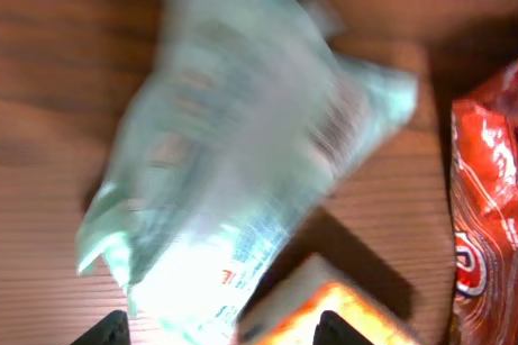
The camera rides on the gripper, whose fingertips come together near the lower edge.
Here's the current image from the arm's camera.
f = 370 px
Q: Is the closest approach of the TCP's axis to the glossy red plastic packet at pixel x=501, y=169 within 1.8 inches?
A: no
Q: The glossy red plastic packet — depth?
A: 5 inches
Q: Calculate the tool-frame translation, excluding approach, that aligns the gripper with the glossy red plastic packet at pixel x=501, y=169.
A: right by 4 inches, then up by 1 inch
